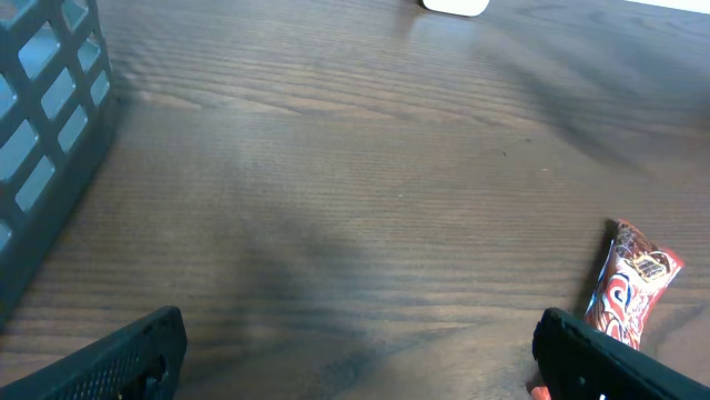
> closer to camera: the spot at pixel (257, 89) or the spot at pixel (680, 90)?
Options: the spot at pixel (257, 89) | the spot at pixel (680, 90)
the spot at pixel (257, 89)
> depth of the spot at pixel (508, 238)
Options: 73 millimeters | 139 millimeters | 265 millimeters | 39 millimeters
265 millimeters
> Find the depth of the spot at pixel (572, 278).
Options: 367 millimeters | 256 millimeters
256 millimeters
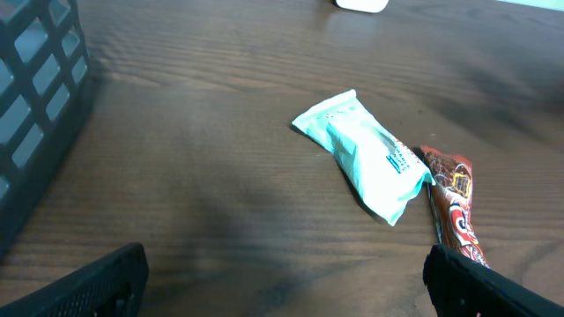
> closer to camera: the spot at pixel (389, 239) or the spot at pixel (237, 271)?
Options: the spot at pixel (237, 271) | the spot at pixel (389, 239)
the spot at pixel (237, 271)
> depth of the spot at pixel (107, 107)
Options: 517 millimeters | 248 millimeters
248 millimeters
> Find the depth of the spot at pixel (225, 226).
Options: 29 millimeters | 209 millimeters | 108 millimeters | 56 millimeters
209 millimeters
